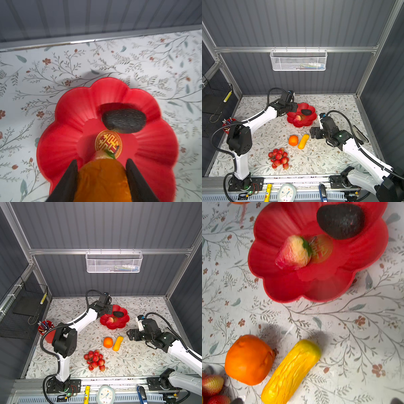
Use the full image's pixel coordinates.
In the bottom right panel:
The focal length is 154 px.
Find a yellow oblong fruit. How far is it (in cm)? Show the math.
Pixel: (292, 374)
Endpoints: (278, 366), (301, 382)
Size in pixels = sqrt((301 - 278)^2 + (382 - 366)^2) = 28 px
True size ≈ 4.3 cm
Depth = focal length * true size / size in pixels = 154 * 4.3 / 28 = 23.6 cm
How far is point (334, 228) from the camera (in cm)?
26.4
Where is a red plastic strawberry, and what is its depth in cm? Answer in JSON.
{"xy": [294, 252], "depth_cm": 26.4}
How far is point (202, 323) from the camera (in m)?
0.364
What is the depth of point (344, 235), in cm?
26.4
